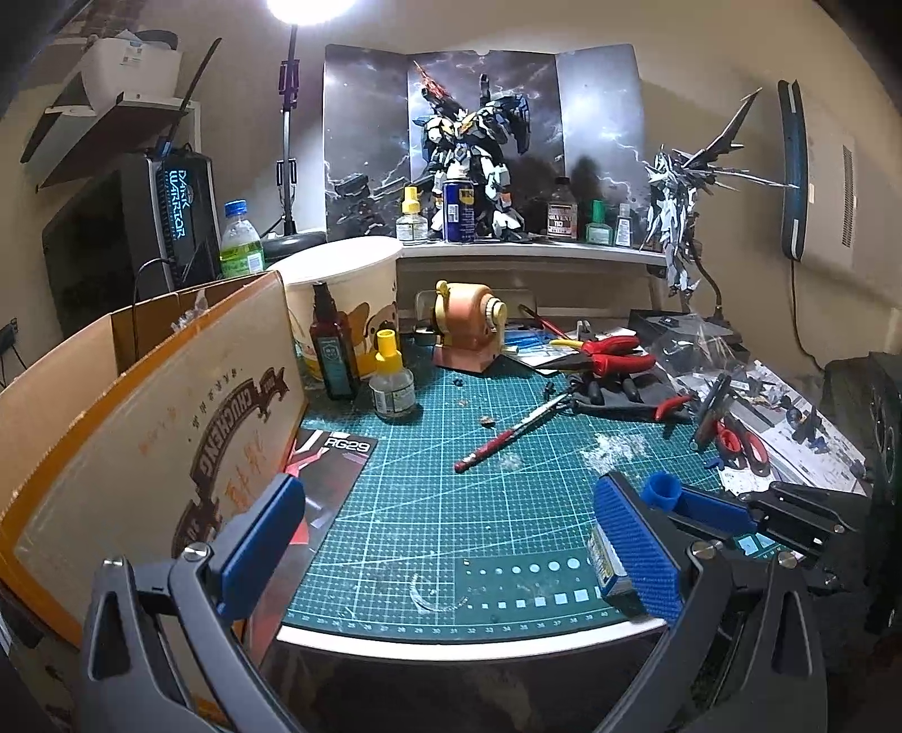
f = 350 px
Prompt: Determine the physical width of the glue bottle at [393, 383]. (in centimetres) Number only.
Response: 4.1

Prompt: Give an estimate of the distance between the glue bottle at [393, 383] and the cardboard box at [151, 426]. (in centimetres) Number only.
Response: 23.9

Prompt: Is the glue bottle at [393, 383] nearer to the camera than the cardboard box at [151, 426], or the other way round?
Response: cardboard box

